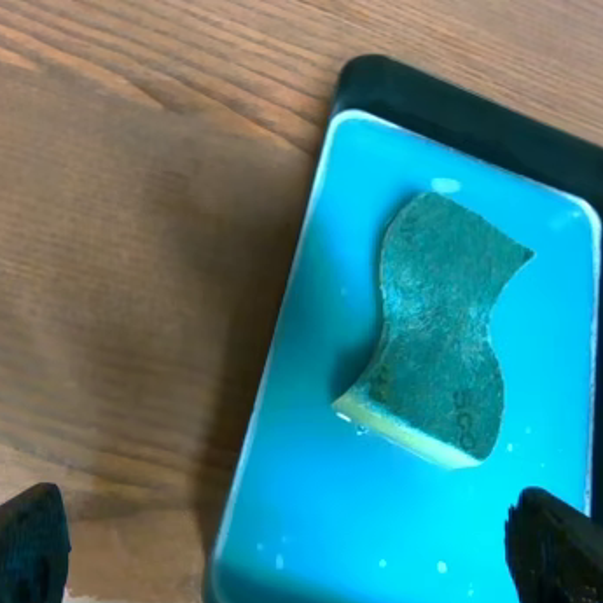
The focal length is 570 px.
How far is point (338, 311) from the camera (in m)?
0.27
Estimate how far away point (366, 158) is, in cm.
30.1
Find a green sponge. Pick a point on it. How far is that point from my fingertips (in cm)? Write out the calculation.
Where the fingertips would meet: pixel (284, 516), depth ≈ 9.5 cm
Green sponge: pixel (422, 399), depth ≈ 23.8 cm
Ahead = object depth − fingertip depth = 23.8 − 9.5 = 14.3 cm
Right of the fingertips ≈ 5.6 cm
Down from the fingertips ≈ 0.1 cm
Straight-line distance = √(ahead² + right² + down²) = √(14.3² + 5.6² + 0.1²) = 15.4 cm
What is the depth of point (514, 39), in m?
0.37
